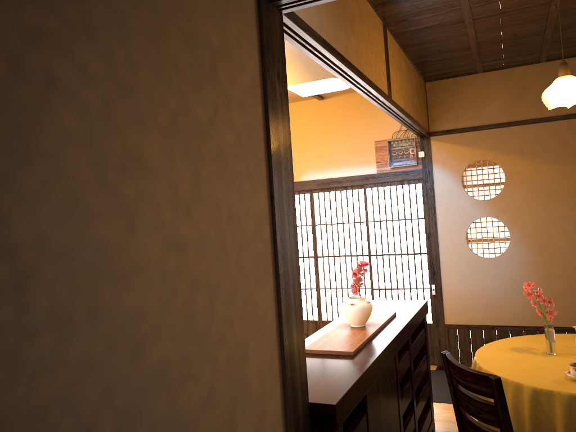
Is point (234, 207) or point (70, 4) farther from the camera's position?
point (234, 207)

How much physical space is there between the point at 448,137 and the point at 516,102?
28.7 inches

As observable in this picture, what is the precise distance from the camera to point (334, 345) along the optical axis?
257 cm

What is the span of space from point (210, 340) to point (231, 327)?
112 mm

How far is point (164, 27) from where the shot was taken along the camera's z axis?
1.25 meters

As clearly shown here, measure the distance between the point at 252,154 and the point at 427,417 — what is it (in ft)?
9.07

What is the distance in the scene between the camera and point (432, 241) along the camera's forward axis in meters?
5.33

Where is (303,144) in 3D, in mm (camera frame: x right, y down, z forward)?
(185, -678, 5963)

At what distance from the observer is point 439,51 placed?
440cm

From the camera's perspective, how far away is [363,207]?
7717 millimetres

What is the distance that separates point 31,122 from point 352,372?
1.73 meters

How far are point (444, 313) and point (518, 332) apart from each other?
725 mm

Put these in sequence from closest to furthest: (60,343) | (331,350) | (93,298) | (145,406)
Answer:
(60,343)
(93,298)
(145,406)
(331,350)

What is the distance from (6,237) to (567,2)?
3.90m

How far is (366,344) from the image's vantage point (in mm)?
2627

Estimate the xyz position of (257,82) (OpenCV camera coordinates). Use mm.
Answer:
(-103, -407, 1701)

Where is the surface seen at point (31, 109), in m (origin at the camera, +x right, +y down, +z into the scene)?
(-0.45, -0.16, 0.88)

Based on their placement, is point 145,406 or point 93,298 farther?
point 145,406

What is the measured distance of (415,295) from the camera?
7.14 meters

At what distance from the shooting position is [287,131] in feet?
6.10

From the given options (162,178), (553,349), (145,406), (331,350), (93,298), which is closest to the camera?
(93,298)

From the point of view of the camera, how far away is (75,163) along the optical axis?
956 millimetres

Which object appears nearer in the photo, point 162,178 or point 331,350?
point 162,178
